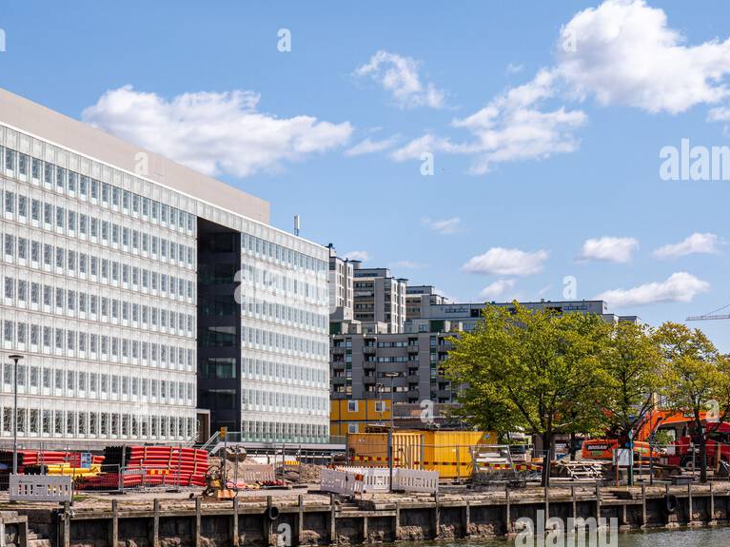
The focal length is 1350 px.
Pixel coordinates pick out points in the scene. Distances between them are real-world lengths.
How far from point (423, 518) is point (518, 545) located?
477 centimetres

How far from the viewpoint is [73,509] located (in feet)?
172

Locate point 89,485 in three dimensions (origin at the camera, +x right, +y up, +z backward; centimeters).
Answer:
(-1403, -1083, -6788)

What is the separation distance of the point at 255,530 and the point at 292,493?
45.8ft

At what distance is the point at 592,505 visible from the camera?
77.7 meters

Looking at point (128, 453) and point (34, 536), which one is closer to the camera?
point (34, 536)

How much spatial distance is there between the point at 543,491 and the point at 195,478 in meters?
20.9

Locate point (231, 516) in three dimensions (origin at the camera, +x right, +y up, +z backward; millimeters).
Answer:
(-5683, -10368, -57082)

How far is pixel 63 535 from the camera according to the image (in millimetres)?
51349

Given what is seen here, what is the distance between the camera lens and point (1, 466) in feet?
236

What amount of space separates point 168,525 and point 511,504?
22.1 m

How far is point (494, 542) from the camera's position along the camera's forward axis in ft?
218

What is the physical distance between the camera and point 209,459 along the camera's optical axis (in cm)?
7851

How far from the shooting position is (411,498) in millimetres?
67512

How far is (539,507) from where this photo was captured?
240 feet

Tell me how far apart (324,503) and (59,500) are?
42.4 ft

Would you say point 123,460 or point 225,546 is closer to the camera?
point 225,546

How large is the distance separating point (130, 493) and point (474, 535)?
57.1 feet

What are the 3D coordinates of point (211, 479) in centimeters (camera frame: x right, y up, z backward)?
(-736, -992, -6424)

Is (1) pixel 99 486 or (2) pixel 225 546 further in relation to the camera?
(1) pixel 99 486

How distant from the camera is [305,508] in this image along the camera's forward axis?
6020 cm
